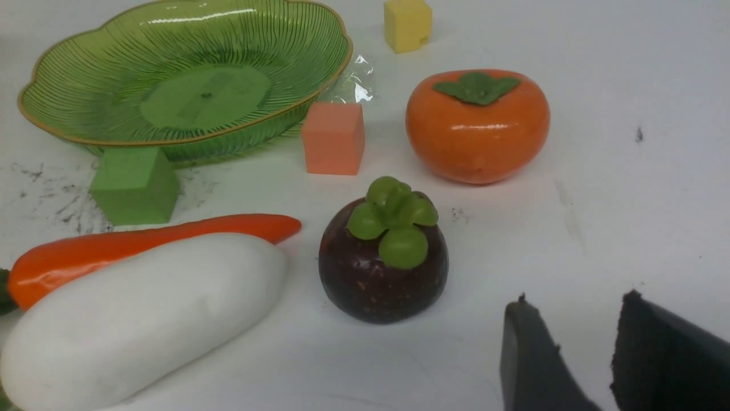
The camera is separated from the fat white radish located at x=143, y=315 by 8 inches.
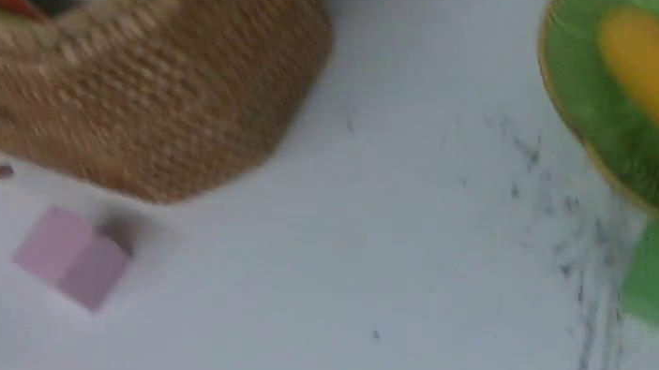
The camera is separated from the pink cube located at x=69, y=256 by 17 inches.
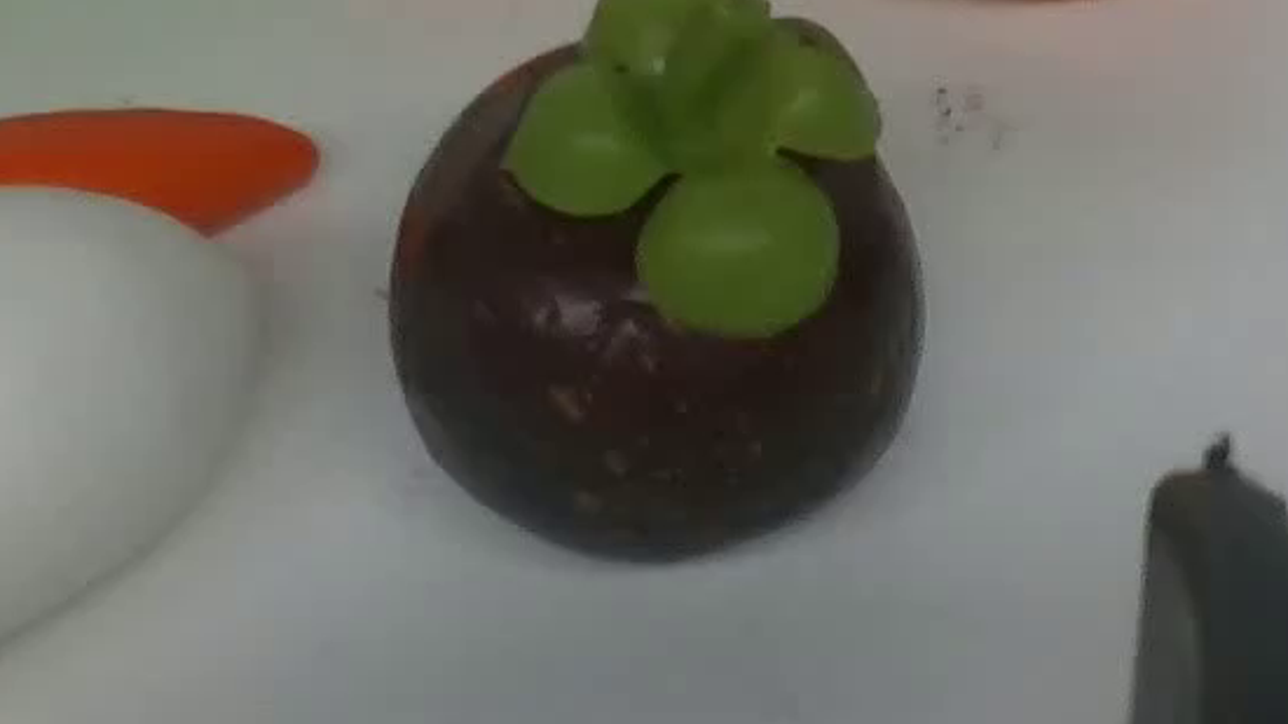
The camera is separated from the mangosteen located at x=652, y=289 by 9 inches.
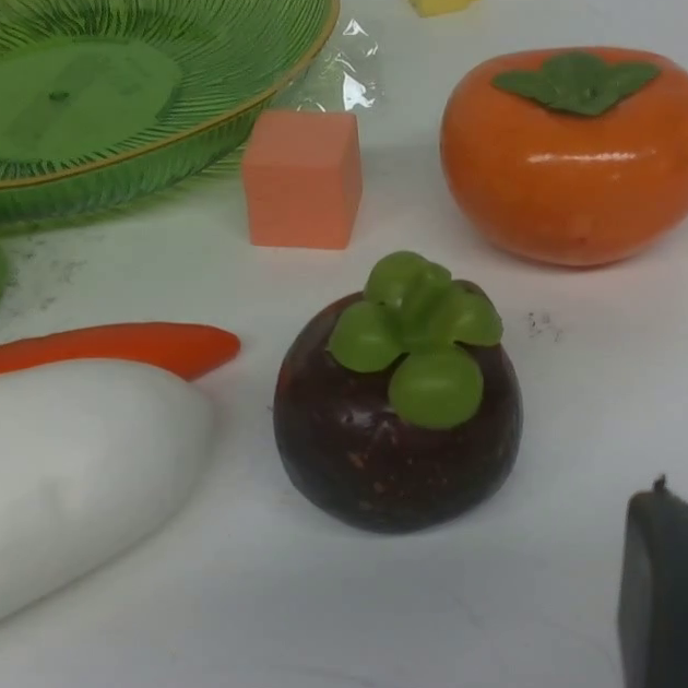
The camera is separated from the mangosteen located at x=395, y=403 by 9 inches.
